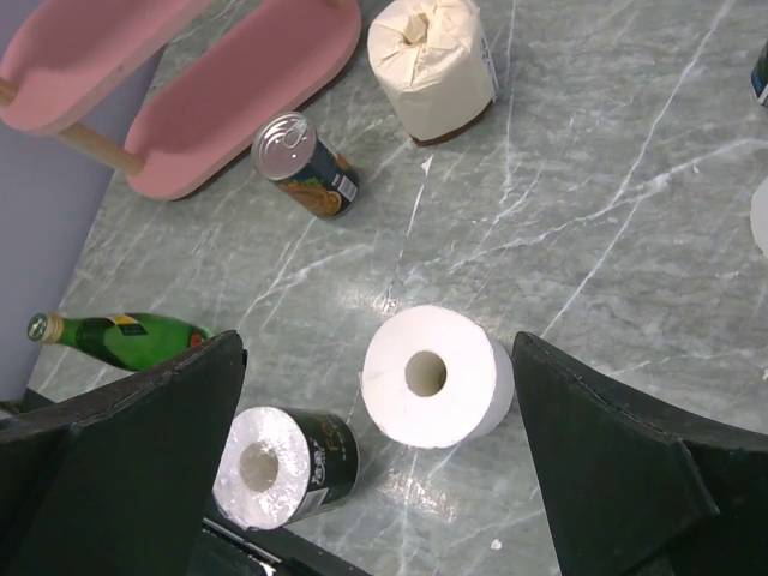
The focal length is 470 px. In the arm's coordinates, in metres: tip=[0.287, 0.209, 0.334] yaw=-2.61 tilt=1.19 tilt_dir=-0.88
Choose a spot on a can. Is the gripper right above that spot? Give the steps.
Can: pixel (292, 156)
Spot straight below the gripper: (500, 390)
Gap right in the image ≈ -0.185 m
Gap up in the image ≈ 0.228 m
Image right, in the arm's axes = (cos(yaw), sin(yaw)) = (cos(-2.61), sin(-2.61)) = (-0.862, -0.507)
Image up, in the arm's axes = (-sin(yaw), cos(yaw)) = (0.507, -0.862)
Move = gap right × image right + gap up × image up = -0.185 × (-0.862, -0.507) + 0.228 × (0.507, -0.862) = (0.275, -0.103) m
Target = tip + move = (0.287, 0.209) + (0.275, -0.103) = (0.562, 0.106) m
Length of the move = √(0.275² + (-0.103)²) = 0.294 m
Lined up (within 0.02 m)? 0.294 ≥ 0.02, so no
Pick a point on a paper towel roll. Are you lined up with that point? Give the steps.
Paper towel roll: pixel (438, 381)
Spot straight below the gripper: (500, 390)
Gap right in the image ≈ -0.052 m
Gap up in the image ≈ 0.011 m
Image right, in the arm's axes = (cos(yaw), sin(yaw)) = (cos(-2.61), sin(-2.61)) = (-0.862, -0.507)
Image up, in the arm's axes = (-sin(yaw), cos(yaw)) = (0.507, -0.862)
Move = gap right × image right + gap up × image up = -0.052 × (-0.862, -0.507) + 0.011 × (0.507, -0.862) = (0.050, 0.017) m
Target = tip + move = (0.287, 0.209) + (0.050, 0.017) = (0.337, 0.226) m
Length of the move = √(0.050² + 0.017²) = 0.053 m
Lined up (within 0.02 m)? 0.053 ≥ 0.02, so no
